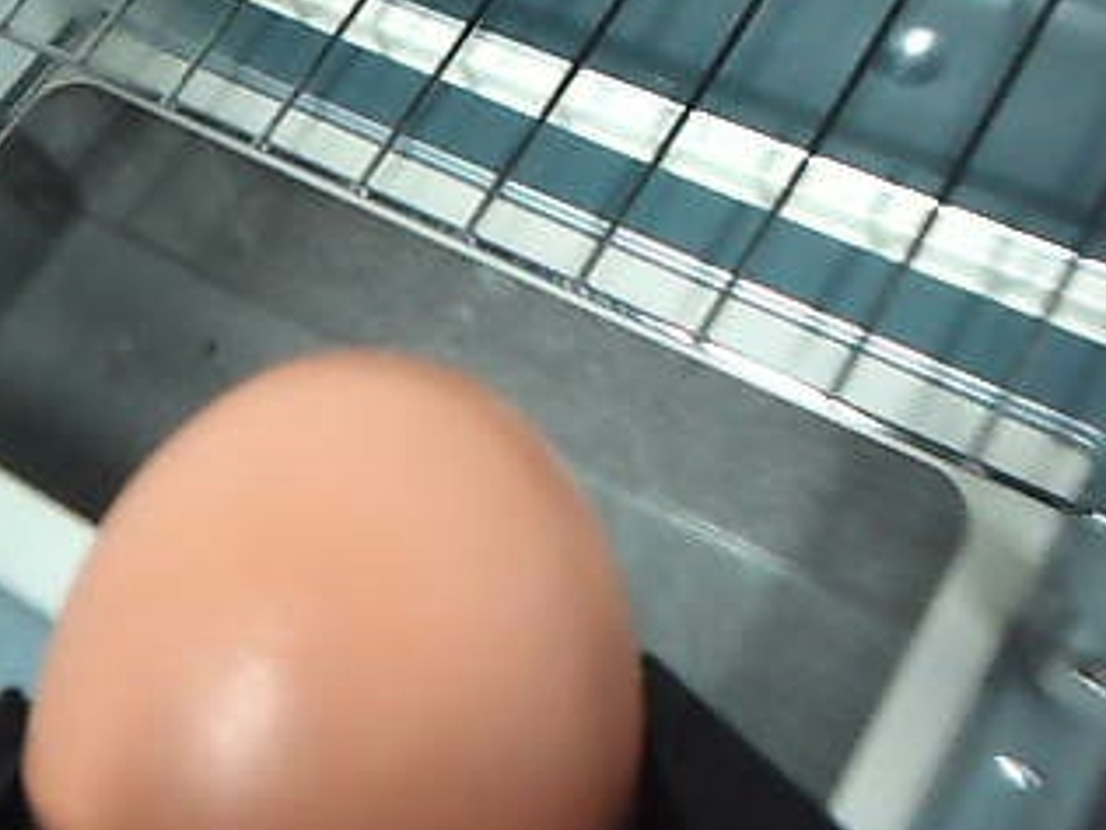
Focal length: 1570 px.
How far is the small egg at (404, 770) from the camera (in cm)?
9.9
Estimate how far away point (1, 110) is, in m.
0.418
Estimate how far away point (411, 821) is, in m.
0.090
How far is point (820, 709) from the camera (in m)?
0.306
